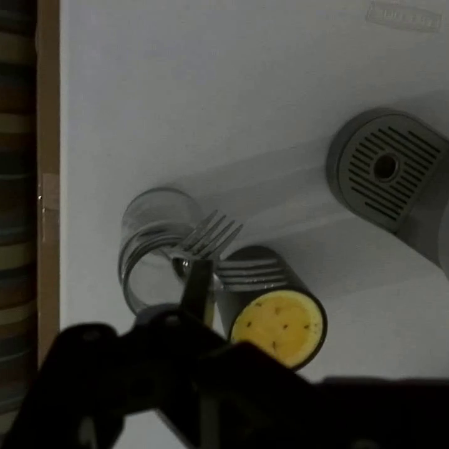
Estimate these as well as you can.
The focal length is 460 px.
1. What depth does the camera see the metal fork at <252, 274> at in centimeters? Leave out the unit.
30.3
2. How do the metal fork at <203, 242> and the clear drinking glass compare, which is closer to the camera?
metal fork
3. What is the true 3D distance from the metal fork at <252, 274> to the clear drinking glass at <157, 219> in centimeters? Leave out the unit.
13.2
